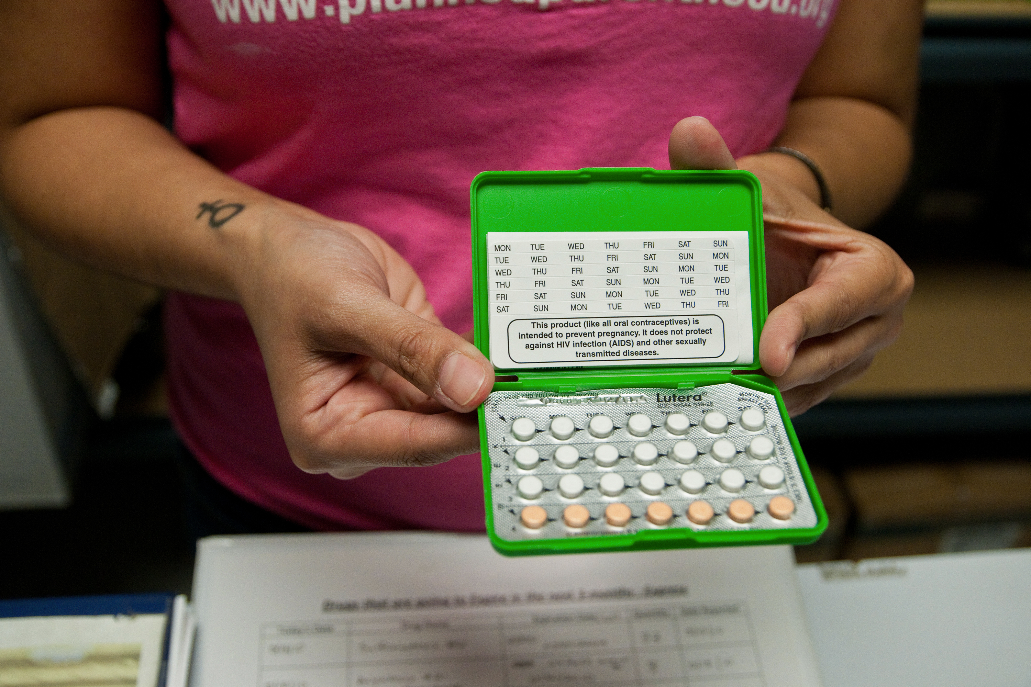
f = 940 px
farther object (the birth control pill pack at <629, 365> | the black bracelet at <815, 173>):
black bracelet
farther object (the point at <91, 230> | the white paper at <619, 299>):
point at <91, 230>
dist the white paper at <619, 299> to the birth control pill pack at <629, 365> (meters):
0.020
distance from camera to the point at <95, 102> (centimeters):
31.8
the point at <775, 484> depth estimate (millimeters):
249
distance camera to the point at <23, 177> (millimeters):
320
